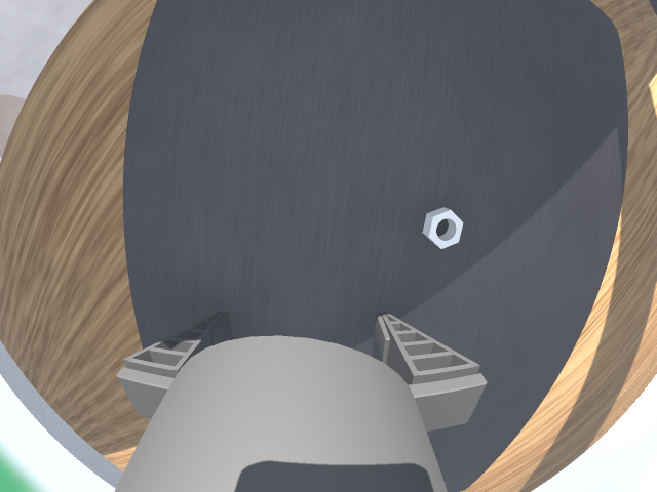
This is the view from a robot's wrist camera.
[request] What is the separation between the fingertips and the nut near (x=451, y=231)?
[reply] About 0.087m
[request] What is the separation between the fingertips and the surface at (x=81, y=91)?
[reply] About 0.194m
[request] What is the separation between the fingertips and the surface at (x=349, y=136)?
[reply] About 0.094m
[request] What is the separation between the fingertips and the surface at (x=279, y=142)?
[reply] About 0.089m
